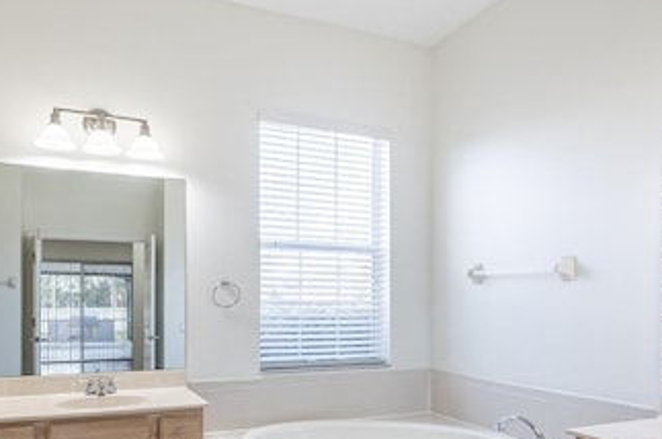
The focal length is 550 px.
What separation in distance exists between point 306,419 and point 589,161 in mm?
2023

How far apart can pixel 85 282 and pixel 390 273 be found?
1.87 metres

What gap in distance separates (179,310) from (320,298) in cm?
90

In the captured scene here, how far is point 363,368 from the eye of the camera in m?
3.42

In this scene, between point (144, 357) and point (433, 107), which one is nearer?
point (144, 357)

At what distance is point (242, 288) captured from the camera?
10.2ft

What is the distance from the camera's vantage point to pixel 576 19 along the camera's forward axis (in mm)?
2931

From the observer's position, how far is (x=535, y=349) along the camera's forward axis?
2908 millimetres

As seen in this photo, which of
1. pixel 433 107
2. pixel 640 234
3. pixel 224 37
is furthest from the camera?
pixel 433 107

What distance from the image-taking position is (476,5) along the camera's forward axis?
135 inches

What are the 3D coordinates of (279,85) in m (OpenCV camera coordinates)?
(-0.32, -0.77, 3.39)

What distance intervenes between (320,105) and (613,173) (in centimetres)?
165

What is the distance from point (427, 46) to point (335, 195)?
1.20 metres

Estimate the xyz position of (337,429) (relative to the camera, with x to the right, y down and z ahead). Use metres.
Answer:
(0.03, 1.22, 3.04)

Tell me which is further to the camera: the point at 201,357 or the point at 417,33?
the point at 417,33

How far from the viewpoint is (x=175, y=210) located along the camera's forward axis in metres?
3.00

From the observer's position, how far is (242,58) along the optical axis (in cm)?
330

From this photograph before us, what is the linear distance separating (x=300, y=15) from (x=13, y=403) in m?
2.65

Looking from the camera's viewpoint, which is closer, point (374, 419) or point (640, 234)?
point (640, 234)

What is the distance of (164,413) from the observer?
234 centimetres

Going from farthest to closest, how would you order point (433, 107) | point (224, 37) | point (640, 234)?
point (433, 107), point (224, 37), point (640, 234)

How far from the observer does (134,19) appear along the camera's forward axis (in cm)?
304

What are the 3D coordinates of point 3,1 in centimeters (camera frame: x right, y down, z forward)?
(-162, -105, 274)
